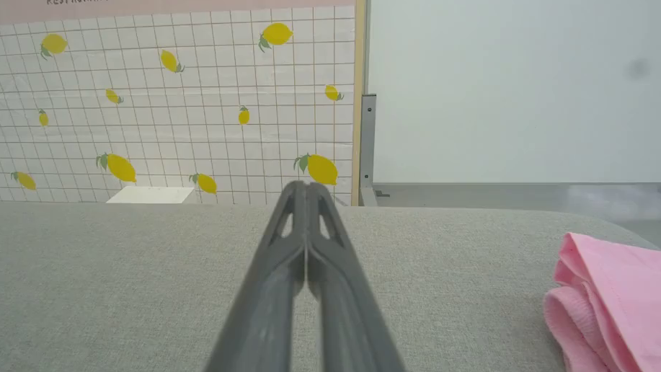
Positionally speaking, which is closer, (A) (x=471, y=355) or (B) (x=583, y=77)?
(A) (x=471, y=355)

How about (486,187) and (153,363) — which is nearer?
(153,363)

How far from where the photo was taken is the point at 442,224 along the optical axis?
434mm

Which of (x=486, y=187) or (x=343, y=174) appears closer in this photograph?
(x=343, y=174)

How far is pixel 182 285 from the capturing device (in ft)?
1.054

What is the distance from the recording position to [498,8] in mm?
921

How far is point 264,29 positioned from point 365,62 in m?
0.282

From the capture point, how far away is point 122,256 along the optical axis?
1.177 feet

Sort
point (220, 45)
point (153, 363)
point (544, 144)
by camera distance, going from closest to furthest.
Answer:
point (153, 363) < point (220, 45) < point (544, 144)

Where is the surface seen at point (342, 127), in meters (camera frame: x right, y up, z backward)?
(0.030, 0.150, -0.913)

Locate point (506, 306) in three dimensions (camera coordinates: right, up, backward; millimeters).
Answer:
(142, -97, -311)

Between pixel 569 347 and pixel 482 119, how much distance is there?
0.894 meters

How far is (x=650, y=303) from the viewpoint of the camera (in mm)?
246

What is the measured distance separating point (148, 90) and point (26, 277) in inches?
26.78

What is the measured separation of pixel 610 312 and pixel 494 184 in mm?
976

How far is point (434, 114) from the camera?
3.443 feet

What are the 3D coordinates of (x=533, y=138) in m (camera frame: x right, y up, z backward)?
(0.582, 0.139, -1.074)

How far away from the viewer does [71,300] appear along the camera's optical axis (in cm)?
29.9

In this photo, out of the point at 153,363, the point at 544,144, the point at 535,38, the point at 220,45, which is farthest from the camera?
the point at 544,144

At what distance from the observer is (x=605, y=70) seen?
98.4cm

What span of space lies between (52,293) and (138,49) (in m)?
0.732

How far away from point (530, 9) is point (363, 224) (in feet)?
2.764

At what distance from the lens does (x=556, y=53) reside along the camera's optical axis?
969 mm
